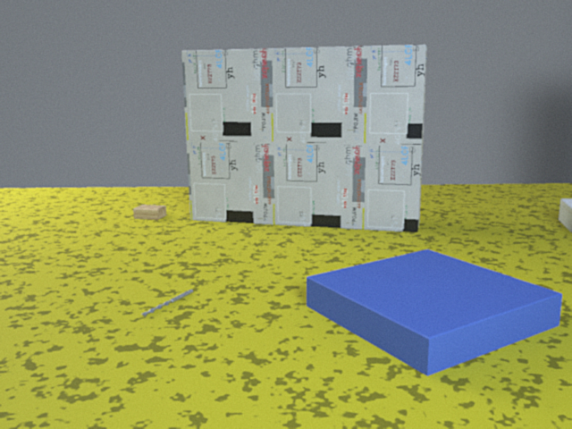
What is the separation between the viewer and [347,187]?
654 mm

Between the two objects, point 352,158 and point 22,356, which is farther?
point 352,158

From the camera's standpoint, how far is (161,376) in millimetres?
341

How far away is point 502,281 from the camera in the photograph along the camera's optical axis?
1.380 ft

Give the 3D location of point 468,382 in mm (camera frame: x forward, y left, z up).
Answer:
(331, -105, -96)

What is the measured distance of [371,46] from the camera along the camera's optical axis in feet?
2.010

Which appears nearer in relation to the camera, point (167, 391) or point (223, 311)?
point (167, 391)

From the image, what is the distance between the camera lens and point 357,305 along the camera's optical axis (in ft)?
1.263

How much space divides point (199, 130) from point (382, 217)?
0.237 meters

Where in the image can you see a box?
[433,307]

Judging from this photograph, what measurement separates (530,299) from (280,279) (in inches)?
8.09

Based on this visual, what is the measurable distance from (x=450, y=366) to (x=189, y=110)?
451mm

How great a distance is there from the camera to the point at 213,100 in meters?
0.671

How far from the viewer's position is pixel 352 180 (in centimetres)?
65.1

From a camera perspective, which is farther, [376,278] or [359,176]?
[359,176]

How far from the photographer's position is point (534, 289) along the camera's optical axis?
1.326ft

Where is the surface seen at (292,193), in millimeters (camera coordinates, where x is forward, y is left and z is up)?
(672, -8, 25)

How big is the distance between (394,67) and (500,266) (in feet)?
0.770
